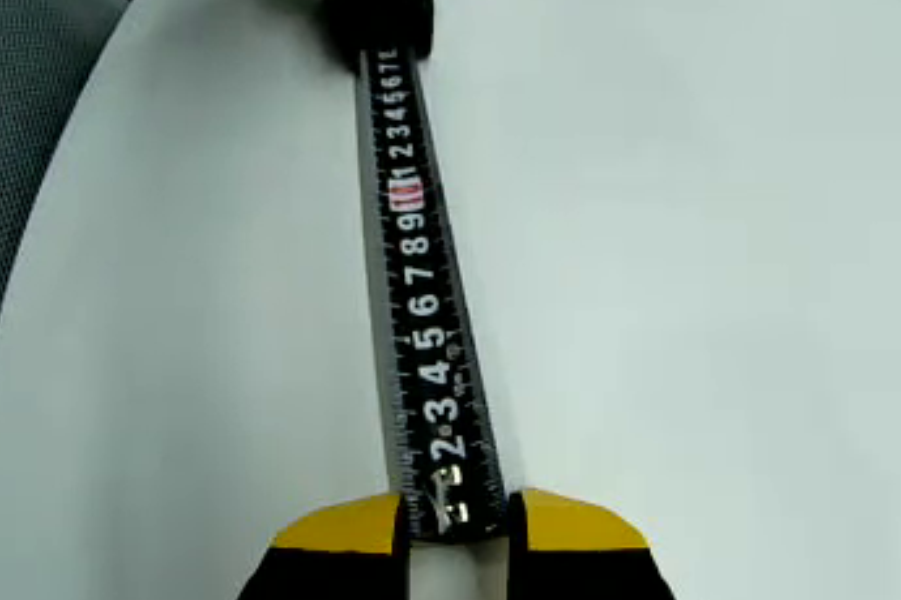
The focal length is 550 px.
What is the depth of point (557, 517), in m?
0.088
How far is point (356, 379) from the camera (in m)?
0.142
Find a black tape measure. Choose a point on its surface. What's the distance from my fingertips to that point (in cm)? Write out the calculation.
Where the fingertips would meet: at (479, 470), depth ≈ 12.5 cm
Black tape measure: at (450, 483), depth ≈ 11.7 cm
Forward = object depth - fingertip depth = 11.7 - 12.5 = -0.8 cm
Right of the fingertips ≈ -0.7 cm
Down from the fingertips ≈ -0.1 cm
Distance = √(forward² + right² + down²) = √((-0.8)² + (-0.7)² + (-0.1)²) = 1.1 cm
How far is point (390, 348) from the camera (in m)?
0.144
